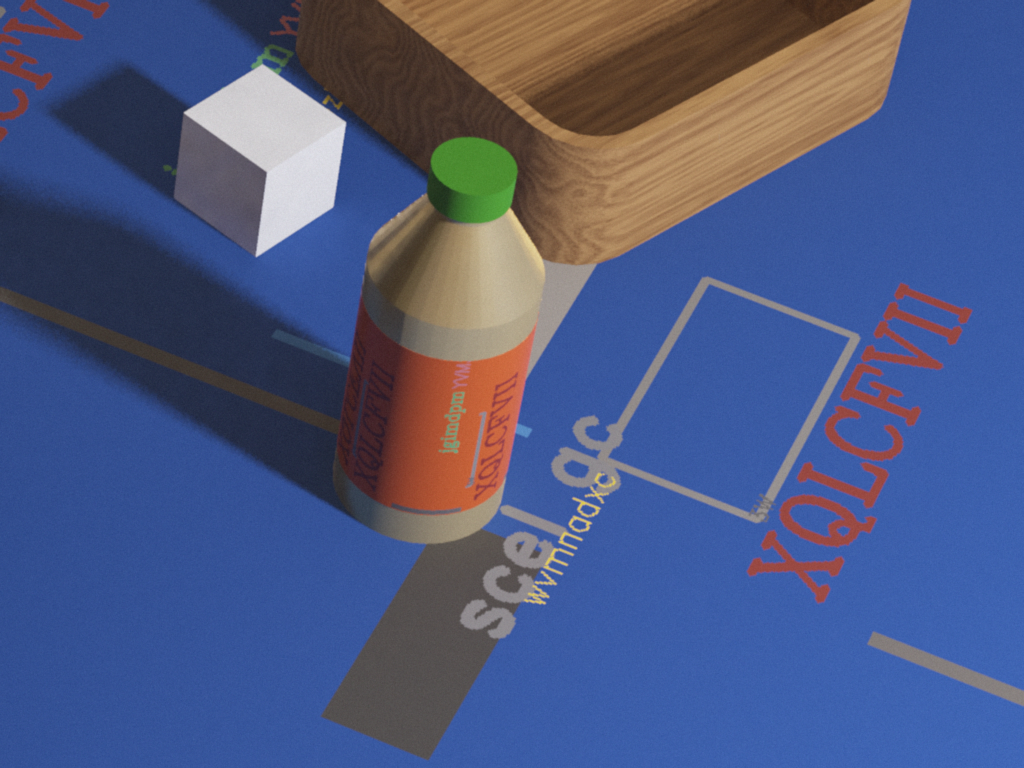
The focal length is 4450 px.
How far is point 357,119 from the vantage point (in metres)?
1.779

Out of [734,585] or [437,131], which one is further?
[437,131]

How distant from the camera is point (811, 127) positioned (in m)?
1.793

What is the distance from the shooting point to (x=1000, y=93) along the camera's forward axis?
6.061 feet

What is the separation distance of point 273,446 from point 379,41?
194mm

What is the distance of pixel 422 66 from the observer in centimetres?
173.4

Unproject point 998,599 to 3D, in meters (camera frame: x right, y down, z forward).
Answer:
(0.179, 0.079, 1.638)

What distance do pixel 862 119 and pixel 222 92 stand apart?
0.277 metres

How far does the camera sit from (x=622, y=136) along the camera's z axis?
1.700 metres

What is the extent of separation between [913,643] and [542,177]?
0.782 ft

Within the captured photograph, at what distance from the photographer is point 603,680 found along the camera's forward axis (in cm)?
158.2

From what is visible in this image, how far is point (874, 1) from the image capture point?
5.843 feet

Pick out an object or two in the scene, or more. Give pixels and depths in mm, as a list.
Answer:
- bottle (440, 353): 1550 mm

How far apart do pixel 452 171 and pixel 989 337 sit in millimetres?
301

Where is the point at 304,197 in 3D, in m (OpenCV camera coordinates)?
(-0.080, -0.072, 1.717)

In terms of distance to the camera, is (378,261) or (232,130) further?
(232,130)

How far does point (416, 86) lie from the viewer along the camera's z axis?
5.718ft
